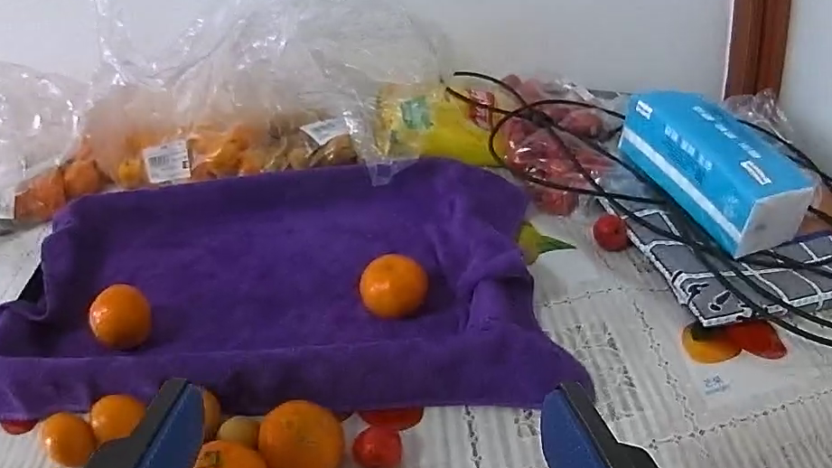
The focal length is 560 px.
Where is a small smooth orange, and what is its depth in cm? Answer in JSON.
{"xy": [394, 283], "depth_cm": 33.4}
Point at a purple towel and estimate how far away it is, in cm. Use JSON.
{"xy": [248, 270], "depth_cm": 40.2}
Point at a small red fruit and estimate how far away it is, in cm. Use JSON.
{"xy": [378, 446], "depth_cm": 25.5}
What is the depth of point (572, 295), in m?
0.35
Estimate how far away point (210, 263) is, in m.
0.41
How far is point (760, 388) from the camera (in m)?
0.26
